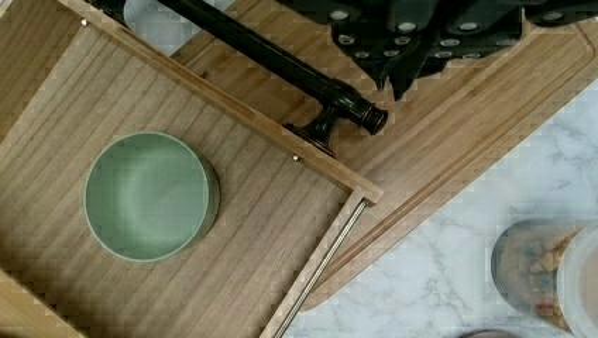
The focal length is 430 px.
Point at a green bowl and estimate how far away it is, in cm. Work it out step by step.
Pixel: (148, 195)
Edge pixels: (121, 139), (177, 251)
Size in pixels = √((177 - 121)² + (251 - 139)²) = 125 px
True size ≈ 11.6 cm
Depth = focal length · true size / size in pixels = 430 · 11.6 / 125 = 39.9 cm
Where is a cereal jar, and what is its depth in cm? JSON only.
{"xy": [543, 275], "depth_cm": 31.0}
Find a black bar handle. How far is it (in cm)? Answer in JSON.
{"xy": [282, 64], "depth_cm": 37.7}
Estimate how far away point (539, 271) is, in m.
0.319
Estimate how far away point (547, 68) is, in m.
0.426
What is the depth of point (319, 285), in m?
0.423
